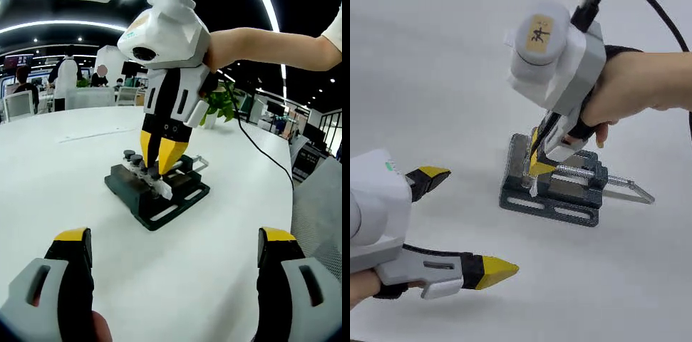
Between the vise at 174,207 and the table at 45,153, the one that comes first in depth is the vise.
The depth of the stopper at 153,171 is 19.0 cm.
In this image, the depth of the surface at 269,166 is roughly 49.9 cm.
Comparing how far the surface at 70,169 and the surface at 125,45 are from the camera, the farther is the surface at 70,169.
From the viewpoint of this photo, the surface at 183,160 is 29.2 cm away.
